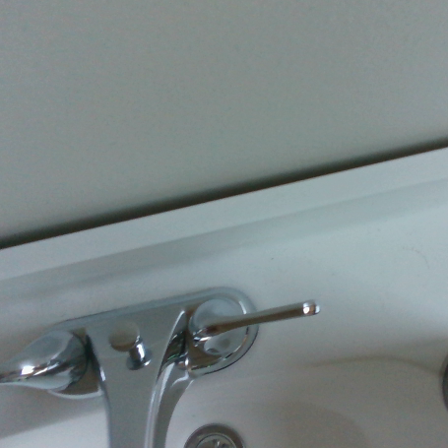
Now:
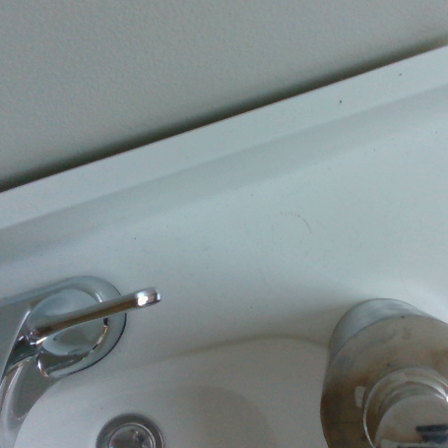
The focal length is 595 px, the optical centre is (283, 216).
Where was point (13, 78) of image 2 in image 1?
[248, 117]
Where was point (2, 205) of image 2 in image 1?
[183, 219]
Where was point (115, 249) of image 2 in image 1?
[253, 267]
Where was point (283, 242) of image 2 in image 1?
[402, 275]
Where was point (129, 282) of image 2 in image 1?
[264, 296]
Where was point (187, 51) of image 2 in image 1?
[378, 106]
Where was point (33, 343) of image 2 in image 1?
[199, 339]
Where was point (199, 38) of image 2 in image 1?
[392, 97]
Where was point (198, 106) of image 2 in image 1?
[357, 150]
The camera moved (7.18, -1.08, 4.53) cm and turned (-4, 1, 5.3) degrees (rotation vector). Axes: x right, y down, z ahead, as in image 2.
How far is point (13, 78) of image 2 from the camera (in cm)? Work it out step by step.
Match in image 1: (248, 117)
Lens distortion: small
With the camera's turn undone = (248, 117) rotated by (4, -1, -5.3) degrees = (226, 78)
Disparity in x = 226 - 13 = 213 px
Pixels from centre = 226 - 283 = -57 px
Depth = (focal length · move right - pixels from centre · move ahead) / disparity = (595 · 7.18 - (-57) · 4.53) / 213 = (4272.1 - (-258.21)) / 213 = 4530.31 / 213 = 21.3 cm
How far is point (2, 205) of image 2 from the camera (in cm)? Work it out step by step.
Match in image 1: (183, 219)
Lens distortion: small
With the camera's turn undone = (183, 219) rotated by (4, -1, -5.3) degrees = (171, 187)
Disparity in x = 171 - 2 = 169 px
Pixels from centre = 171 - 283 = -112 px
Depth = (focal length · move right - pixels from centre · move ahead) / disparity = (595 · 7.18 - (-112) · 4.53) / 169 = (4272.1 - (-507.36)) / 169 = 4779.46 / 169 = 28.3 cm
